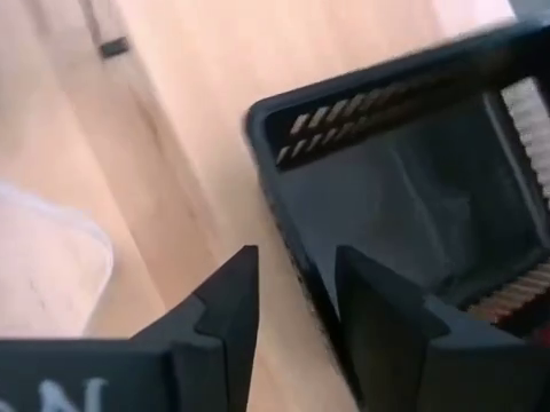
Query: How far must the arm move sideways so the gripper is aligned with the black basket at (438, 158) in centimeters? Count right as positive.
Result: +13.5
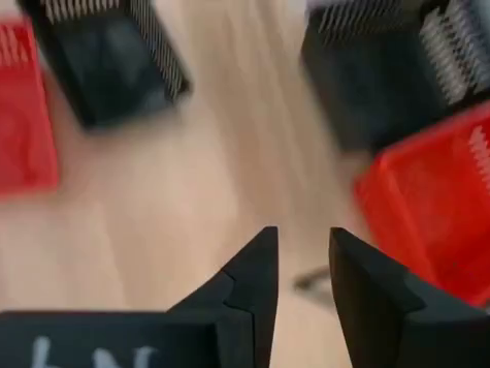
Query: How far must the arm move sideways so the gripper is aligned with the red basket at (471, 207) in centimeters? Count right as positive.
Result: +18.2
